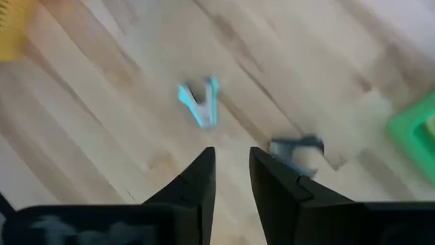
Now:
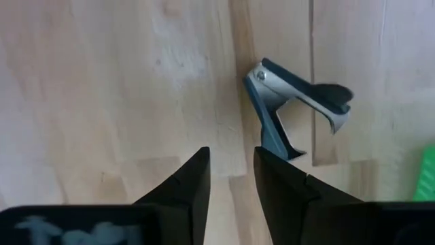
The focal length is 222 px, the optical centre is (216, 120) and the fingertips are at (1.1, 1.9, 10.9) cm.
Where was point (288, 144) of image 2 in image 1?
[308, 169]
